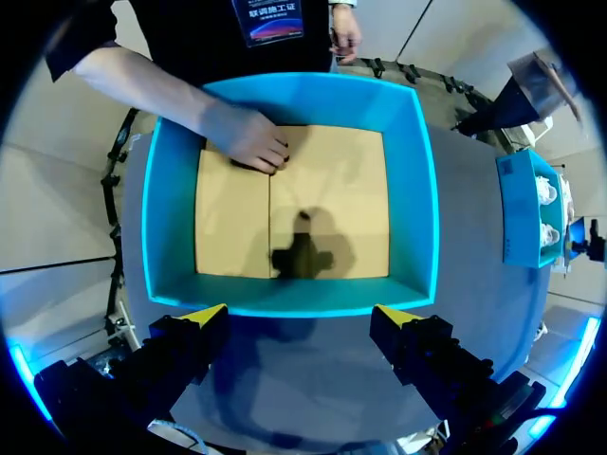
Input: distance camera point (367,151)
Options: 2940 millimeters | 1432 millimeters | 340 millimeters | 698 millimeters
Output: 340 millimeters
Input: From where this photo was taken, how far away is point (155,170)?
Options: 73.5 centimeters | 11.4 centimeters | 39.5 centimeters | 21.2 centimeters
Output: 21.2 centimeters
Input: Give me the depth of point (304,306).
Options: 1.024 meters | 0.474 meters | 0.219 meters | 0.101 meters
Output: 0.219 meters
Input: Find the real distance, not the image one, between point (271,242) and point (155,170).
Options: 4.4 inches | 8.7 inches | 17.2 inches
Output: 8.7 inches
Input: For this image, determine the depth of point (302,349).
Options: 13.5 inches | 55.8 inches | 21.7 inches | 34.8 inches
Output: 13.5 inches
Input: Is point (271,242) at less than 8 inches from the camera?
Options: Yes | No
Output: No
